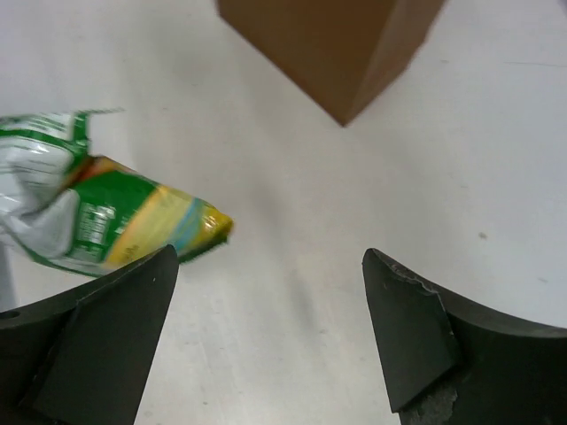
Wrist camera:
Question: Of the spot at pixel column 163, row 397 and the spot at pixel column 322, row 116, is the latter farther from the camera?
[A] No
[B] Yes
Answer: B

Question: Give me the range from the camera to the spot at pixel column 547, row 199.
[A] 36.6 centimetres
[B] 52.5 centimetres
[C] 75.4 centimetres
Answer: A

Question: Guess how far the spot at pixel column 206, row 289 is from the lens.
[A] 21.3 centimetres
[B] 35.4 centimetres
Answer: B

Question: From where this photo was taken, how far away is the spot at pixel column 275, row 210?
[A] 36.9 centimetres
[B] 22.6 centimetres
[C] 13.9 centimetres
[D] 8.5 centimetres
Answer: A

